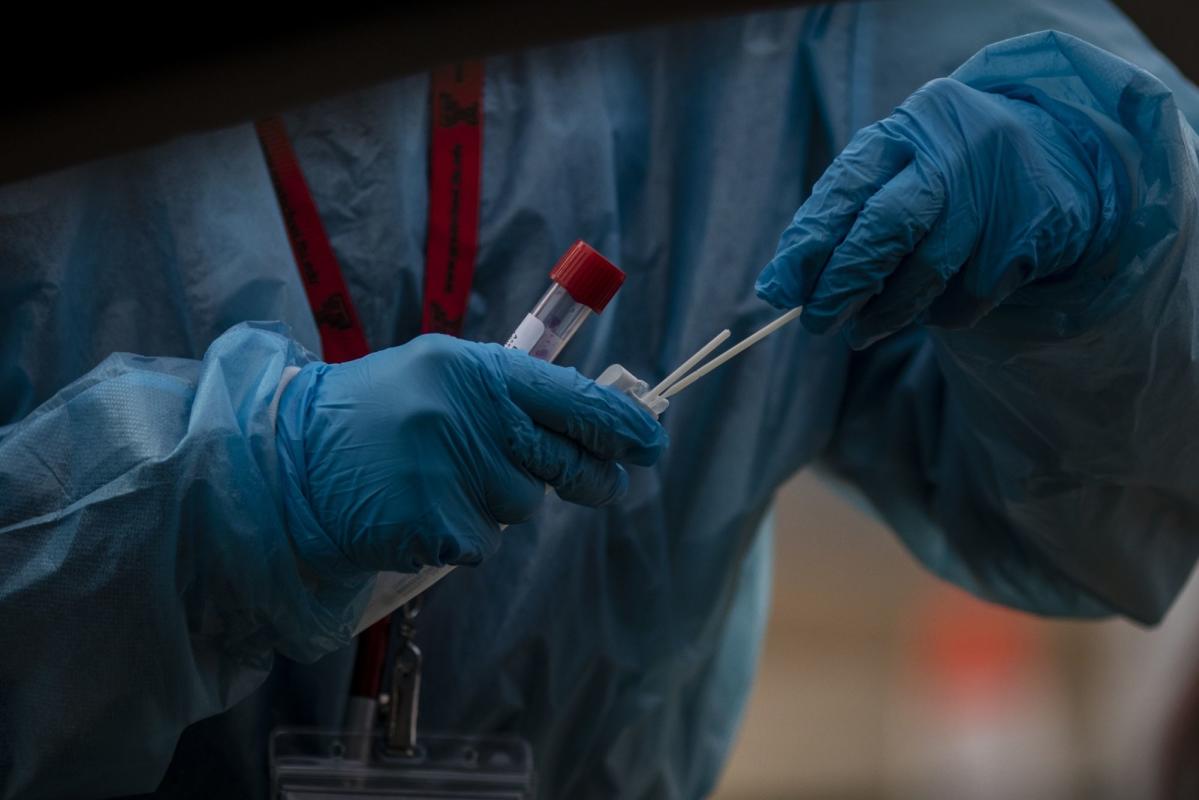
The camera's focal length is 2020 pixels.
> What is the distance between the camera and pixel (151, 38) (millimetres)? No need to be exact. Leave out the unit.
591
> How far off is the metal clip from whoever took this picture (millimetres)? No need to be exact. Leave out the unit.
981
> At what distance from the camera does the blue nitrile glove at (446, 451) appear (millimetres)? No need to be exact. Leave out the unit.
867
> Give the depth of the cotton swab at (734, 352) relative to the camera. Report lengths in millimetres. No need to be exact. Leave out the unit.
883
> Estimate the distance between the camera and the red screw cap. Report lengths in millimetres. No need to be exact. Leave out the unit.
889
> How far from the camera would you say pixel (611, 466) is (millimetres)? No need to be exact. Leave out the unit.
901
> does pixel (476, 359) exceed 2100 millimeters in distance from the camera
Answer yes or no.
No.
